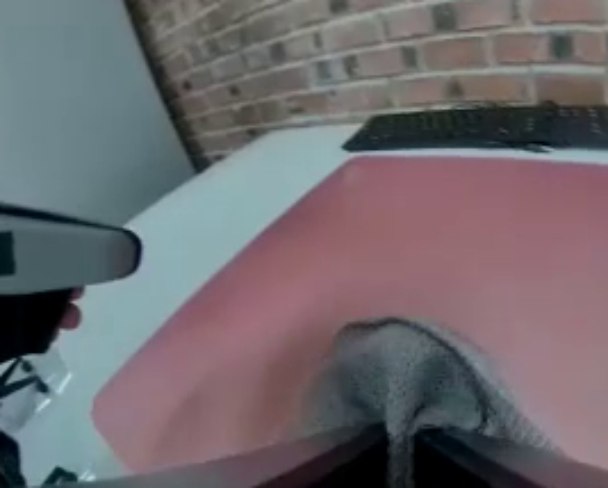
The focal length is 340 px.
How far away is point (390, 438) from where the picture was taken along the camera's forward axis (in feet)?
0.31

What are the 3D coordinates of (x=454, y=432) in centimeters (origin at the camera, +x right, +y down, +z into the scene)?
(4.1, 5.6, 8.6)

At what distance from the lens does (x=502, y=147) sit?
0.38 m

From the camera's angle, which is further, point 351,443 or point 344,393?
point 344,393

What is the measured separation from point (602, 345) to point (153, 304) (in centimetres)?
39.1

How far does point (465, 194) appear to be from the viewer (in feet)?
1.05

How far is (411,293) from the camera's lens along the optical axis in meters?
0.24

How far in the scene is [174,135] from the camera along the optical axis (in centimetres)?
96.4

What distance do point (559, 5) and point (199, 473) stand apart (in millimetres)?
592

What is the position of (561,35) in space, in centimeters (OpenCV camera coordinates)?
(34.4, -30.9, 35.4)

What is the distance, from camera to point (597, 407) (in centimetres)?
12.2

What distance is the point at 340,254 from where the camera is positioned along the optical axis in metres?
0.31

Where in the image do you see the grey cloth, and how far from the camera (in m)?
[404, 366], 0.105 m

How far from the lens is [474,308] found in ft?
0.68

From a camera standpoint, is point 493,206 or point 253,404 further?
point 493,206

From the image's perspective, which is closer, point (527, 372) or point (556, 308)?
point (527, 372)

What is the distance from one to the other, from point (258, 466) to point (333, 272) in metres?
0.22

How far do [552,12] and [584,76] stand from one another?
0.348ft
